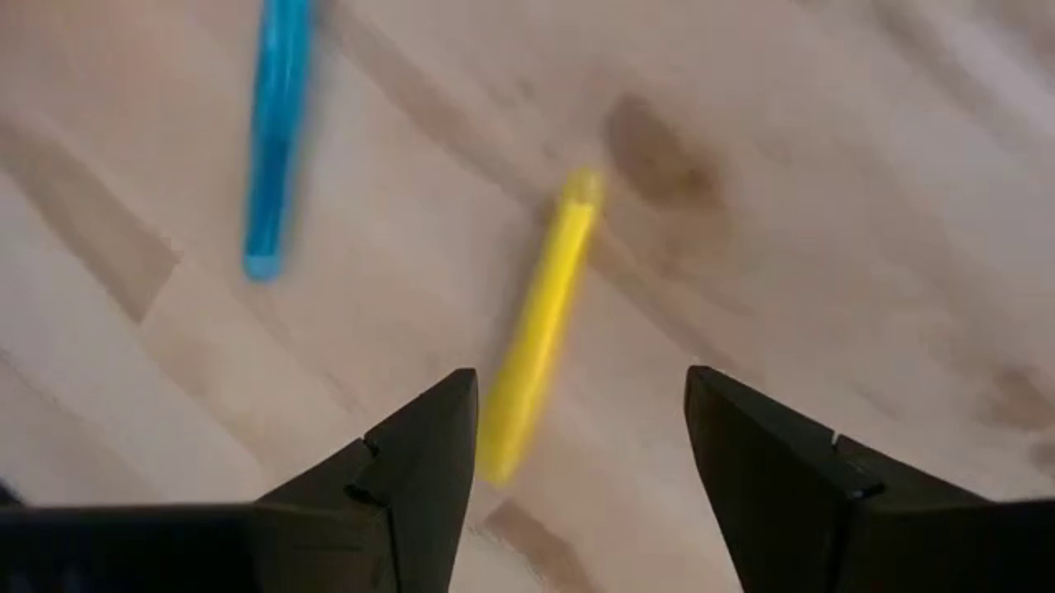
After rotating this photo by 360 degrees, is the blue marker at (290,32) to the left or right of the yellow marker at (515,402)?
left

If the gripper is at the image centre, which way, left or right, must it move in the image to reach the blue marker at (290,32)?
left

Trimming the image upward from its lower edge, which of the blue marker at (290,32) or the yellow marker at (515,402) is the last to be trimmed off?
the blue marker

